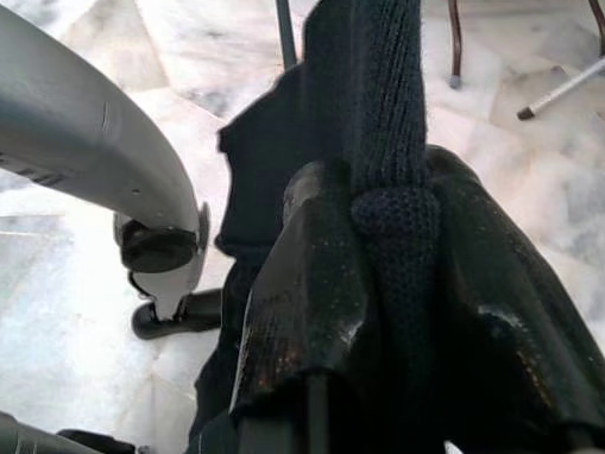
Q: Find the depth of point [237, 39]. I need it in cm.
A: 115.2 cm
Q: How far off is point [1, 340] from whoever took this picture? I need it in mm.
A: 811 mm
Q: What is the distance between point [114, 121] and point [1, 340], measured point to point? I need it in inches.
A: 24.8 in
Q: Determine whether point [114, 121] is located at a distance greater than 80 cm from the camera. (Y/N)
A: N
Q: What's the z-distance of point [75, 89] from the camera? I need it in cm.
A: 32.1 cm
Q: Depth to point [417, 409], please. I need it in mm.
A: 64 mm
